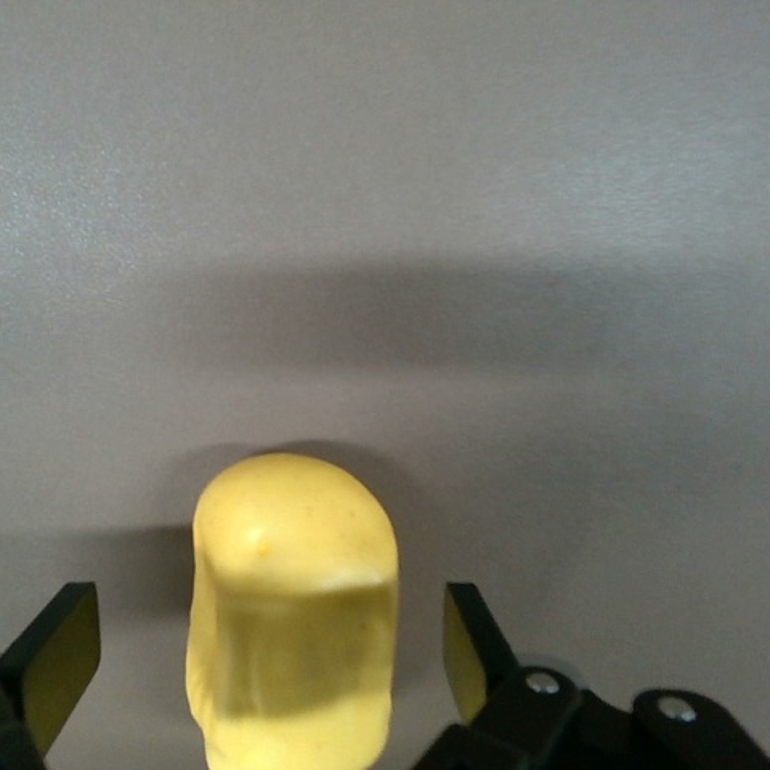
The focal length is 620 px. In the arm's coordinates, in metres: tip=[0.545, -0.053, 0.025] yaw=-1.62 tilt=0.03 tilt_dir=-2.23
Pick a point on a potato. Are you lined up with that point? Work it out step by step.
Potato: pixel (294, 610)
Going straight down, the gripper lands at: (272, 626)
Error right in the image ≈ 0.006 m
Error up in the image ≈ 0.013 m
Image right, in the arm's axes = (cos(yaw), sin(yaw)) = (cos(-1.62), sin(-1.62)) = (-0.049, -0.999)
Image up, in the arm's axes = (-sin(yaw), cos(yaw)) = (0.999, -0.049)
Move = error right × image right + error up × image up = 0.006 × (-0.049, -0.999) + 0.013 × (0.999, -0.049) = (0.013, -0.007) m
New position = tip + move = (0.545, -0.053) + (0.013, -0.007) = (0.558, -0.060) m
Distance to move = √(0.013² + (-0.007)²) = 0.015 m
Lined up (within 0.02 m)? 0.015 < 0.02, so yes
